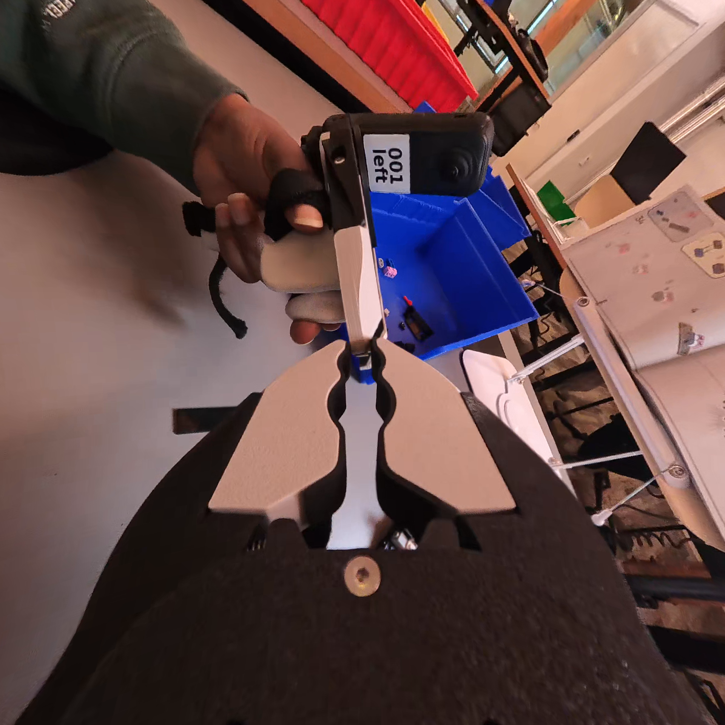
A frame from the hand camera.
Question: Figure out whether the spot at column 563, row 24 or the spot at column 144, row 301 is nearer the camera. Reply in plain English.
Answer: The spot at column 144, row 301 is closest.

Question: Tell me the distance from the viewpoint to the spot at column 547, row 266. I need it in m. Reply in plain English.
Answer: About 1.70 m.

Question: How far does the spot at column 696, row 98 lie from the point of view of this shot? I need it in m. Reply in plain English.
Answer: It's about 3.44 m away.

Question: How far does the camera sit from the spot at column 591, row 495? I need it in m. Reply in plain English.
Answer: Estimated at 2.08 m.

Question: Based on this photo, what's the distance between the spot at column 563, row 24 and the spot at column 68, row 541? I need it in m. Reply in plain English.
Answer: I'd say 4.98 m.

